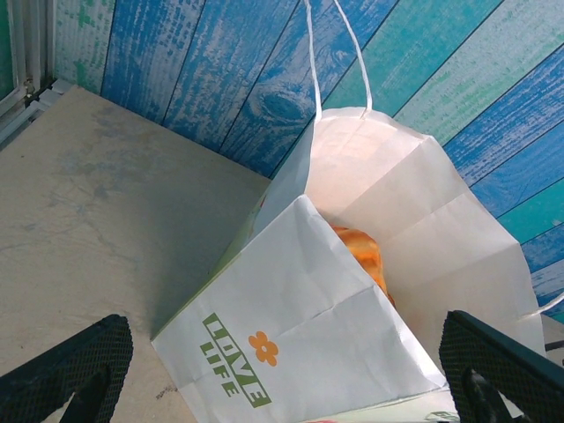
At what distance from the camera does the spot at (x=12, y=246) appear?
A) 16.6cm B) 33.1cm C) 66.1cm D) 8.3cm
B)
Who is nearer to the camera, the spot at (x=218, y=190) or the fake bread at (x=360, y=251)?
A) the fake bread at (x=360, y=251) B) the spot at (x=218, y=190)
A)
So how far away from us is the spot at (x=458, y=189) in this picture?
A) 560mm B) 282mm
B)
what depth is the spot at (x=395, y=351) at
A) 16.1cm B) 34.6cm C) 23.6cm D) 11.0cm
A)
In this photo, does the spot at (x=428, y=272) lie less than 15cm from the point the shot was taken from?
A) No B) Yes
A)
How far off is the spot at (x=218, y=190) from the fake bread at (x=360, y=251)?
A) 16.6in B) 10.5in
B)
